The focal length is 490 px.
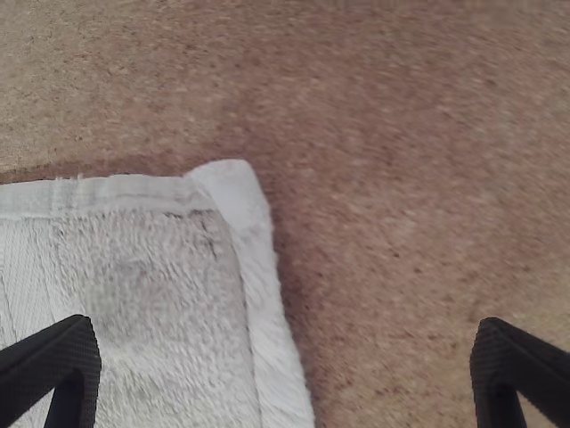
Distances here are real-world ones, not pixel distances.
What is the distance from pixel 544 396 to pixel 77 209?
0.11 metres

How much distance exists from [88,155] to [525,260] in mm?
114

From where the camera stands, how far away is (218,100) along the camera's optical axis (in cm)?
11.3

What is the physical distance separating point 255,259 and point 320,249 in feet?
0.05

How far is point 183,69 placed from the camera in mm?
113

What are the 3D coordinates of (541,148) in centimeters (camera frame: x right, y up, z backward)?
(6.3, 1.9, -10.8)

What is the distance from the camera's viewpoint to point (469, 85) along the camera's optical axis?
0.354 feet

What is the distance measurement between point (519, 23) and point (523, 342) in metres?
0.08

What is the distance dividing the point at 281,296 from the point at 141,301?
0.115ft

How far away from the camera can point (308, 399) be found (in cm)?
11.5

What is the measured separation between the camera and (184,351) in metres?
0.12

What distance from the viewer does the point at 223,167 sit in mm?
112

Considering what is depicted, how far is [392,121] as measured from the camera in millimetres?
110

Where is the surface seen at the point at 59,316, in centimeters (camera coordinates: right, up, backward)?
(-6.4, -2.5, -12.0)

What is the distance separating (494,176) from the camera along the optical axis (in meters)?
0.11

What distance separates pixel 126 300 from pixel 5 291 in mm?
44

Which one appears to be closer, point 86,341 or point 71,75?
point 86,341

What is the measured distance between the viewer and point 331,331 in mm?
115

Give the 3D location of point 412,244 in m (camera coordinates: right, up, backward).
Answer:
(0.028, -0.005, -0.112)

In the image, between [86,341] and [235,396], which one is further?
[235,396]

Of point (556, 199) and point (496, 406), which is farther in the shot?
point (556, 199)
